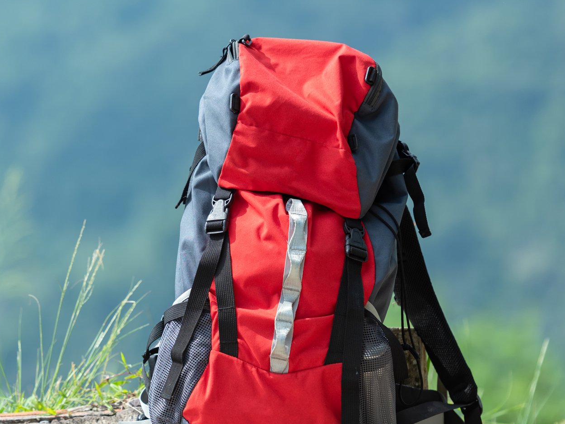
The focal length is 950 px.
Determine the length of the gray webbing ladder strap near (289, 288). Reply in plain English. Answer: 25 cm end to end.
